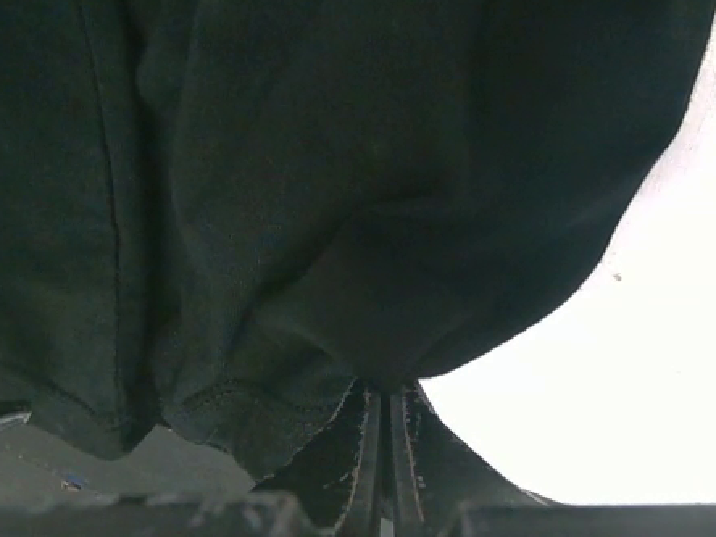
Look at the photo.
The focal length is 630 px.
- the depth at the spot at [362, 94]? Answer in a sentence.
- The distance from the camera to the spot at [362, 94] is 14.2 cm.
- The spot at [363, 489] and the spot at [70, 526]: which one is nearer to the camera? Answer in a sentence.
- Out of the spot at [363, 489] and the spot at [70, 526], closest to the camera is the spot at [70, 526].
- Is the spot at [486, 236] nearer to the point the photo was taken from than the spot at [492, 494]? Write 1 for yes and 0 for no.
- 0
- Who is nearer to the camera, the spot at [149, 221] or the spot at [358, 436]? Answer in a sentence.
- Of the spot at [149, 221] and the spot at [358, 436], the camera is closer to the spot at [358, 436].
- how far apart the spot at [70, 526] and the spot at [363, 489]
Answer in a sentence.
- The distance of the spot at [70, 526] from the spot at [363, 489] is about 5.1 cm.
